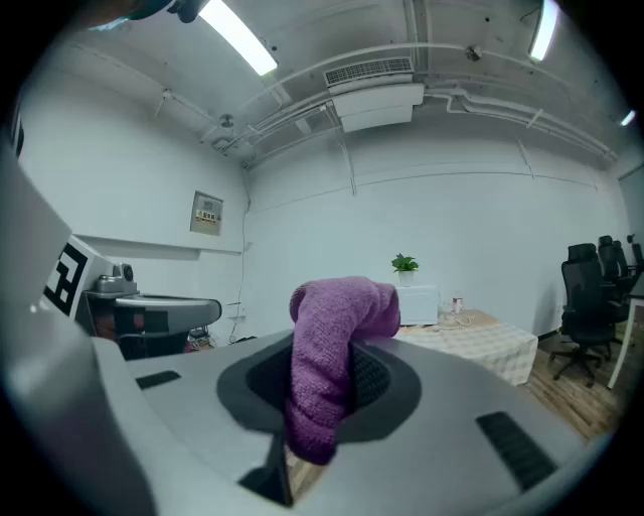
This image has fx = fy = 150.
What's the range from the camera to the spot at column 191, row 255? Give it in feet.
5 ft
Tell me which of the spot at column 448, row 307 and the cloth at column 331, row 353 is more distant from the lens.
the spot at column 448, row 307
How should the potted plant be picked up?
By its pot, keeping it upright.
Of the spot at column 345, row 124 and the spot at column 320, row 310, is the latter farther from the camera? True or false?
false
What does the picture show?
A wide-angle wrist-camera view of a white-walled room, with a purple cloth held in the gripper and a table, a potted plant and black office chairs behind it.
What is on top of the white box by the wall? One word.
Plant
